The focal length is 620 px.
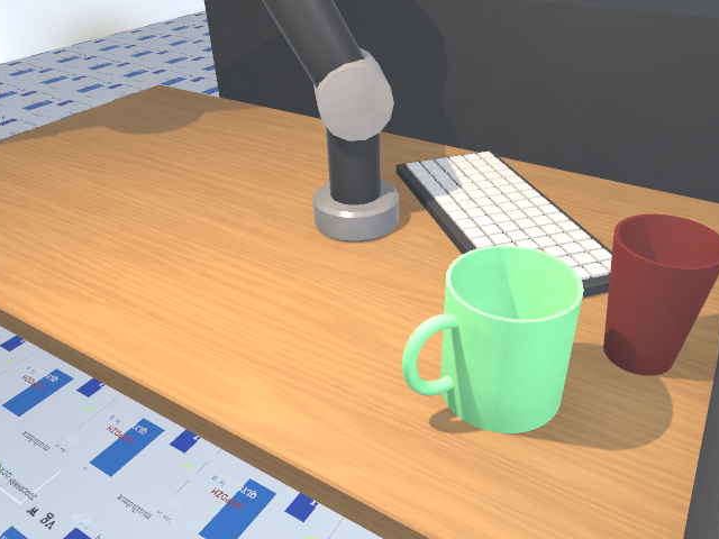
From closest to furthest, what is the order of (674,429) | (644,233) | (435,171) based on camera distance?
(674,429) < (644,233) < (435,171)

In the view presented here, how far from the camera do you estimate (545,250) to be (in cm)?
58.5

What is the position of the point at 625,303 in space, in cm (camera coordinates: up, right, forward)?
(-2.5, 19.0, 44.0)

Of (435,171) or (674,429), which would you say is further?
(435,171)

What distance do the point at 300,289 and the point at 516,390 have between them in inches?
9.49

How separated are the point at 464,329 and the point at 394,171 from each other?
419 mm

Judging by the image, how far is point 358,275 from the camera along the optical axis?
59.0 centimetres

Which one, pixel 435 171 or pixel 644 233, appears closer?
pixel 644 233

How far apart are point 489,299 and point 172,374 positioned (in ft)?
0.82

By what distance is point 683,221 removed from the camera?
1.483 ft

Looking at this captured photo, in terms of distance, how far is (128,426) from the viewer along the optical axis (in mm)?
1468

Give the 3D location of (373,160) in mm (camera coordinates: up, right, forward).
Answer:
(108, 14, 616)

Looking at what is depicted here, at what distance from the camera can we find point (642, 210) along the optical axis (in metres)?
0.68

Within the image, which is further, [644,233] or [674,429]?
[644,233]

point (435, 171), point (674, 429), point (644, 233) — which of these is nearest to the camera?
point (674, 429)

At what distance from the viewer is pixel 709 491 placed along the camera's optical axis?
1.019ft

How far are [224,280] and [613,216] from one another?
1.371ft

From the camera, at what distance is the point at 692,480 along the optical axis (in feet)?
1.27

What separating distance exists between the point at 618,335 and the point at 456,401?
135 mm

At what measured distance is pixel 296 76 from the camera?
1123mm

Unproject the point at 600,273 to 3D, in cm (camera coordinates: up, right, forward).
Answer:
(-0.3, 21.5, 55.1)

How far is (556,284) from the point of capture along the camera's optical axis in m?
0.43

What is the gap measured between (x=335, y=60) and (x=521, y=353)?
1.038 feet
